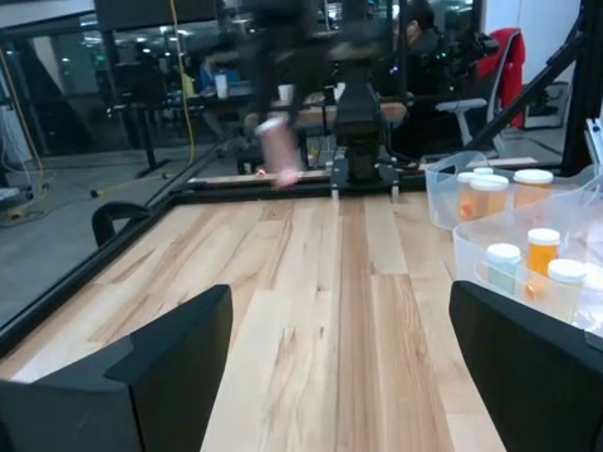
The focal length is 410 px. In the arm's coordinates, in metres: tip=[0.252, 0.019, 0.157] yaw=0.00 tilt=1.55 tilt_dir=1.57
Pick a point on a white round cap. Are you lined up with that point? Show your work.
White round cap: at (567, 270)
Spot straight below the gripper: below the image
Error right in the image ≈ 0.192 m
Error up in the image ≈ 0.194 m
Image right, in the arm's axes = (cos(yaw), sin(yaw)) = (cos(0.00), sin(0.00)) = (1.000, 0.000)
Image up, in the arm's axes = (-sin(yaw), cos(yaw)) = (0.000, 1.000)
Move = error right × image right + error up × image up = 0.192 × (1.000, 0.000) + 0.194 × (0.000, 1.000) = (0.192, 0.194) m
Goal = tip + move = (0.252, 0.019) + (0.192, 0.194) = (0.444, 0.213) m
Length of the move = √(0.192² + 0.194²) = 0.273 m
Lined up (within 0.02 m)? 0.273 ≥ 0.02, so no
